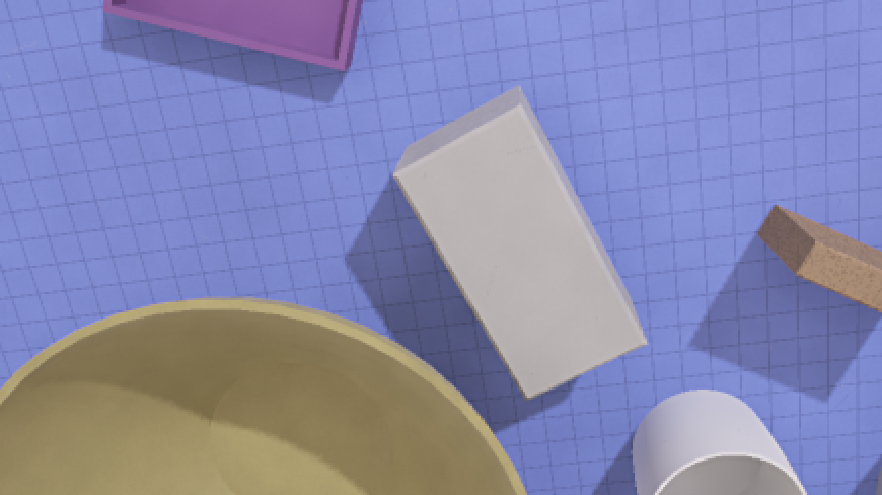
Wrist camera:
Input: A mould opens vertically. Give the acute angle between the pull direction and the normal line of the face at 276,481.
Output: approx. 0 deg
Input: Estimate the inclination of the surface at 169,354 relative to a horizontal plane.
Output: approx. 52 deg
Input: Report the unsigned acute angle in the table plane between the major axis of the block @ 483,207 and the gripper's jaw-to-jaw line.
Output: approx. 61 deg
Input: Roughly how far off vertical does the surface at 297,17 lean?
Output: approx. 90 deg
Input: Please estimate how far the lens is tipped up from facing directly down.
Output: approx. 18 deg
